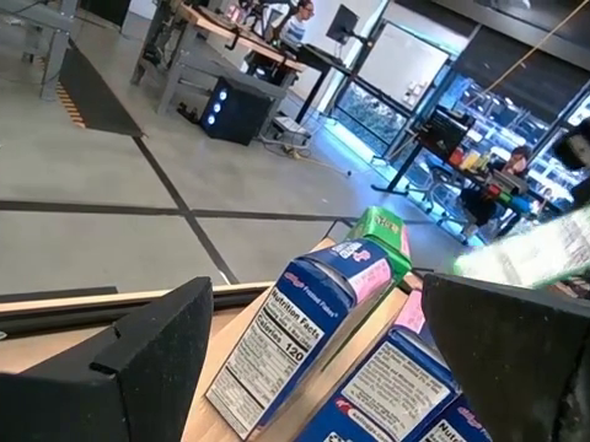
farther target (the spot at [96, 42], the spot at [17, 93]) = the spot at [96, 42]
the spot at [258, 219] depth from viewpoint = 2.3 m
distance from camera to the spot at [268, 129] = 3.3 m
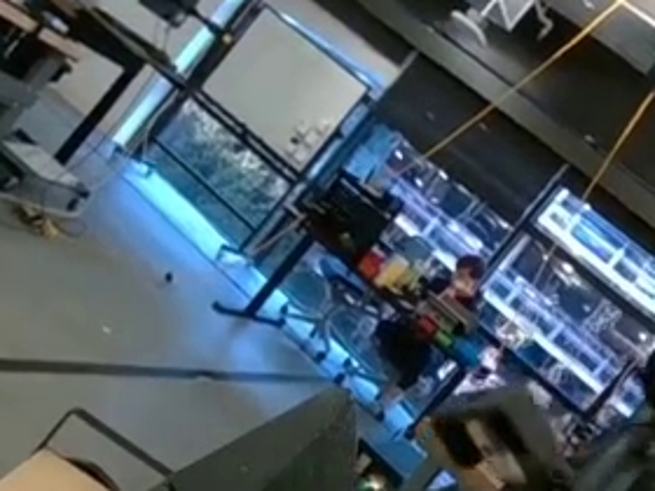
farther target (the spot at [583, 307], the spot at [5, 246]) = the spot at [583, 307]
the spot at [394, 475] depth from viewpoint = 2.6 m
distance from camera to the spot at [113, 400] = 2.5 m
